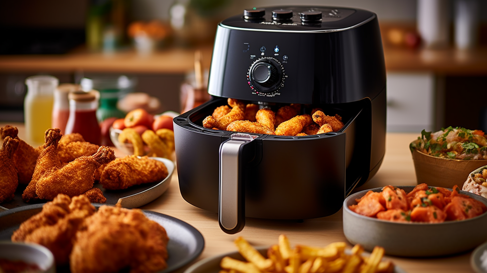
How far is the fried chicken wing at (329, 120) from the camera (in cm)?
160.9
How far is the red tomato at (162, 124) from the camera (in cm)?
191.3
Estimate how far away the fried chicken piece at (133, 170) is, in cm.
167.1
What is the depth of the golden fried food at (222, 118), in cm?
163.6
